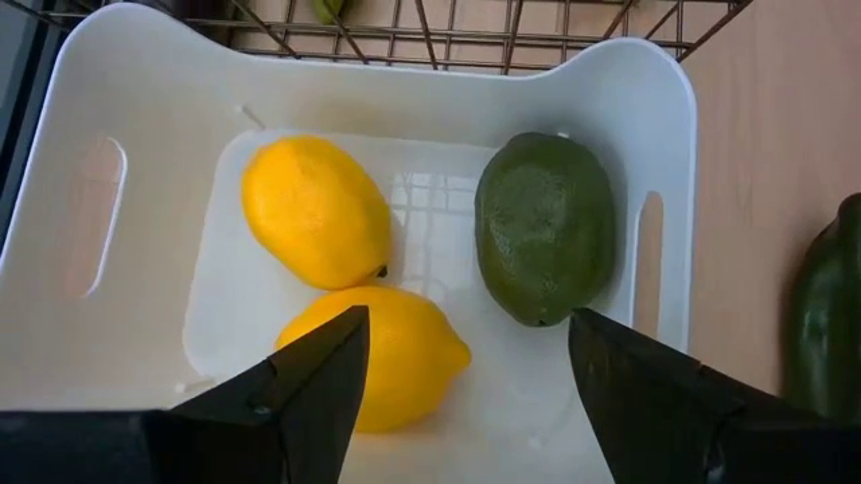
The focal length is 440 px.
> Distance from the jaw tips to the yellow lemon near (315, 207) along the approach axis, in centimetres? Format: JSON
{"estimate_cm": 6}
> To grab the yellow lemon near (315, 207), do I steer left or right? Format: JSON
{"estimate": "left"}
